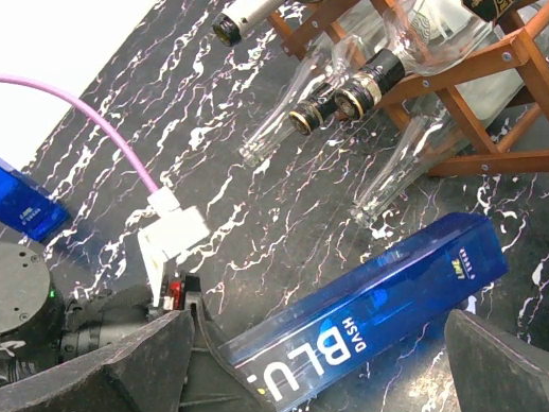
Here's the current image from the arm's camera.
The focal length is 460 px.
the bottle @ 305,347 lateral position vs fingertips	1.1 cm to the left
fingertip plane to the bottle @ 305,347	9.8 cm
